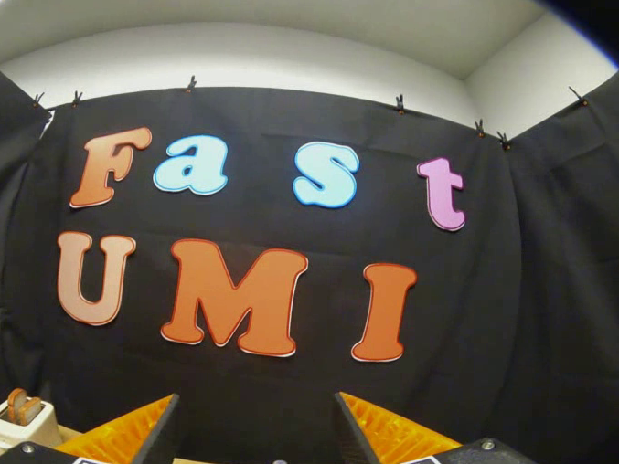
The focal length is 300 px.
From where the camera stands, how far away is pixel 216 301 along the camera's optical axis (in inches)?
28.16

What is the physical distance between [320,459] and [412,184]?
0.997 metres

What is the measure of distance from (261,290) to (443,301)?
1.740 ft

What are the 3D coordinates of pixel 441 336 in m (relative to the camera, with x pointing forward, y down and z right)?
(0.777, 0.332, 0.403)

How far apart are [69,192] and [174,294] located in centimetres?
54.7

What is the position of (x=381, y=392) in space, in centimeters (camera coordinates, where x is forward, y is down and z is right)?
(71.7, 50.4, 22.5)

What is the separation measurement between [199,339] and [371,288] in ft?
1.581

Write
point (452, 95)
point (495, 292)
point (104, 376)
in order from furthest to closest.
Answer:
point (452, 95)
point (495, 292)
point (104, 376)

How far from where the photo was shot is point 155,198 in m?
0.769

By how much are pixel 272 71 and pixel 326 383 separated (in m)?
1.290

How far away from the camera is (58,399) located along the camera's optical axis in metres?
0.563

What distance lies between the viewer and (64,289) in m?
0.659

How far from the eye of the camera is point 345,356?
72.8 centimetres

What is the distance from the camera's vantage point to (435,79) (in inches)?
49.67

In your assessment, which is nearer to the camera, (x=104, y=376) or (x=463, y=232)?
(x=104, y=376)

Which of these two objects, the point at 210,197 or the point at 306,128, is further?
the point at 306,128

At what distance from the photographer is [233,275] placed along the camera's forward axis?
740mm

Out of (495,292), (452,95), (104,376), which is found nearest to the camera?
(104,376)

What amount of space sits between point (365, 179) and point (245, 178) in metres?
0.343

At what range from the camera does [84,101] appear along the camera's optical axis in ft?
2.754

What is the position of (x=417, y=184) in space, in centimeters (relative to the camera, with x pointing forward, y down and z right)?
(88.9, -17.9, 33.9)

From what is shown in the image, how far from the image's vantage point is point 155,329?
2.222ft

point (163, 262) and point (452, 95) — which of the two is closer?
point (163, 262)
